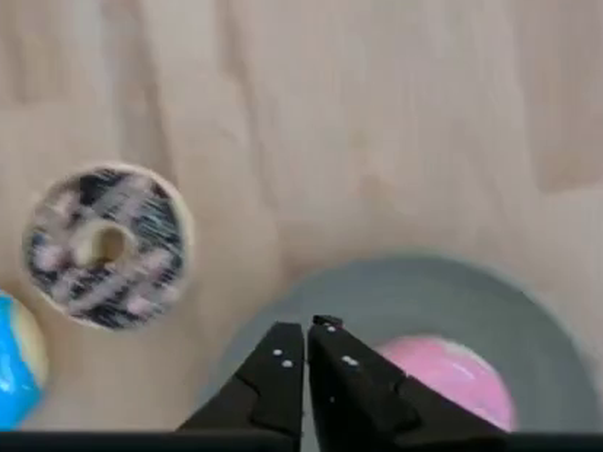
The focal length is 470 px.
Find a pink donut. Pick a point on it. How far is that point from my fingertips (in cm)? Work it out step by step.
Where the fingertips would meet: pixel (303, 333), depth ≈ 10.9 cm
Pink donut: pixel (452, 381), depth ≈ 21.3 cm
Ahead = object depth - fingertip depth = 21.3 - 10.9 = 10.4 cm
Right of the fingertips ≈ 7.8 cm
Down from the fingertips ≈ 4.0 cm
Total distance = sqrt(ahead^2 + right^2 + down^2) = sqrt(10.4^2 + 7.8^2 + 4.0^2) = 13.6 cm
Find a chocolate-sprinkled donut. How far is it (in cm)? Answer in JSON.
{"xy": [105, 244], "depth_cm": 22.4}
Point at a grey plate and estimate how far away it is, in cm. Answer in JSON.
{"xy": [519, 304], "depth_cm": 23.9}
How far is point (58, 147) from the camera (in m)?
0.248
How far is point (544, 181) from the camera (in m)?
0.240
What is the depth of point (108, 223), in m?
0.223
